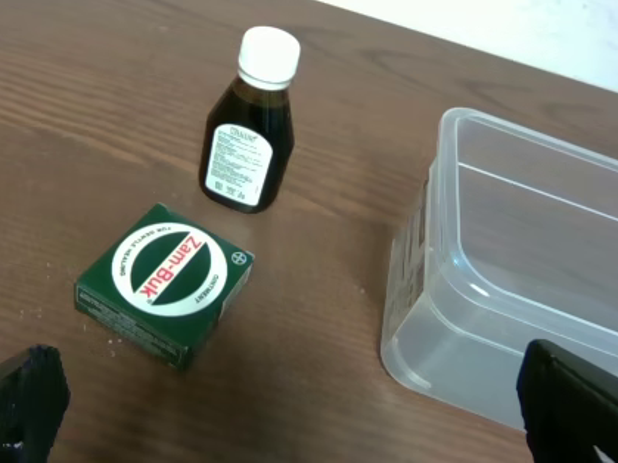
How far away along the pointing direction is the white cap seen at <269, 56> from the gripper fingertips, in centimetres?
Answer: 17.7
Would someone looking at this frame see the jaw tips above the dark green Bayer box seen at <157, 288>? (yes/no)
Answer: No
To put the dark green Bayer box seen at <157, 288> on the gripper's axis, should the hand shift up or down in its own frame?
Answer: down
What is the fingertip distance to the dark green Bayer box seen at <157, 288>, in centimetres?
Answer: 14.7
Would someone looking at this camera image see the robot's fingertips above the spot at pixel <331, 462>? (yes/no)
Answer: Yes
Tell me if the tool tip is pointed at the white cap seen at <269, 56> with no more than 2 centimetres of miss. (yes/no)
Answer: No
